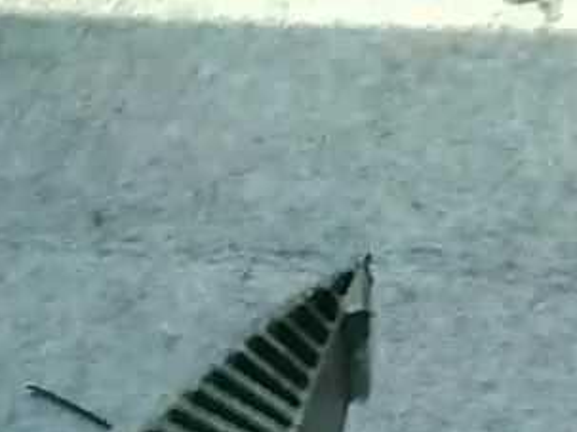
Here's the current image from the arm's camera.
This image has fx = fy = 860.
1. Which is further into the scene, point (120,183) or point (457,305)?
point (120,183)
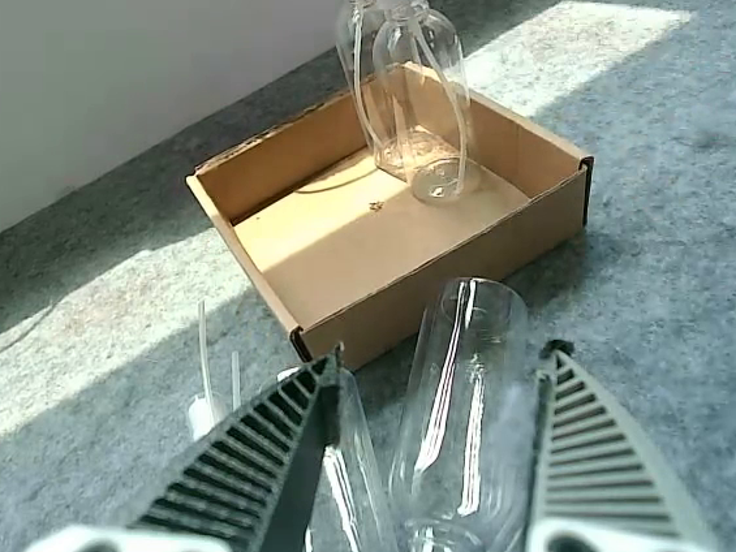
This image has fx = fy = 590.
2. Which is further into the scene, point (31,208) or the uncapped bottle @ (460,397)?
point (31,208)
